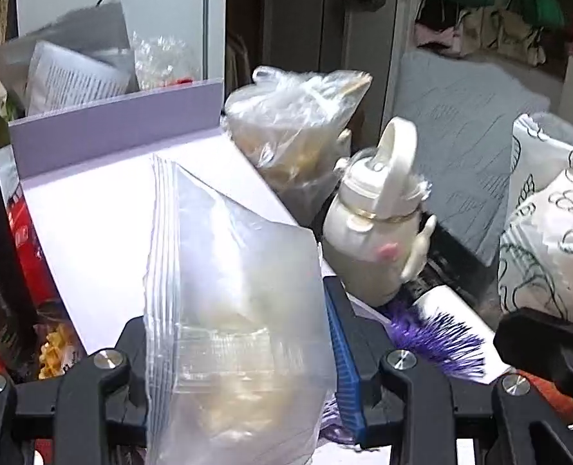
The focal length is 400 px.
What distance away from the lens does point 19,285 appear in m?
0.272

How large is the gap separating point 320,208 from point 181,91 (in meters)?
0.243

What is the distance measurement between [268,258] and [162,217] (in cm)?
2.9

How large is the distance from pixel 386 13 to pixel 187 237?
7.145 ft

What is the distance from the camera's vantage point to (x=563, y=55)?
6.173ft

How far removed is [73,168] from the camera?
1.050 feet

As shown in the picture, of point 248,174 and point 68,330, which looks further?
point 248,174

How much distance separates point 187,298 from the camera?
3.43 inches

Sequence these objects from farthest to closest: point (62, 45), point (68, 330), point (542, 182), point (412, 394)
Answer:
1. point (62, 45)
2. point (68, 330)
3. point (542, 182)
4. point (412, 394)

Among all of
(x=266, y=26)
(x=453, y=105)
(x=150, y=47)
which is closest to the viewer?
(x=150, y=47)

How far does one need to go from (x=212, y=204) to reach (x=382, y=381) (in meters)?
0.061

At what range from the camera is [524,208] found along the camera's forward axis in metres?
0.108

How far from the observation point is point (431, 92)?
0.880m

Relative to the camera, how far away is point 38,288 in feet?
0.975

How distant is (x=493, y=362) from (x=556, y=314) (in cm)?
29.1

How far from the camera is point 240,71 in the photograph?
1026 mm

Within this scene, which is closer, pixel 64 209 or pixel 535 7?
pixel 64 209

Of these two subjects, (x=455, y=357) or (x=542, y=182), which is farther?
(x=455, y=357)

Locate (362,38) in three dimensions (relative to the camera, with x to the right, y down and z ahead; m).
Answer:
(0.476, -1.144, 2.131)

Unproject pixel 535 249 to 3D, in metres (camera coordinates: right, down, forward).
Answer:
(0.064, 0.006, 0.087)

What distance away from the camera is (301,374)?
3.56 inches

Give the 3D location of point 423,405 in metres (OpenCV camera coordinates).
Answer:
(0.028, 0.035, 0.070)

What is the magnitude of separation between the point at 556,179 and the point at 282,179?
363mm
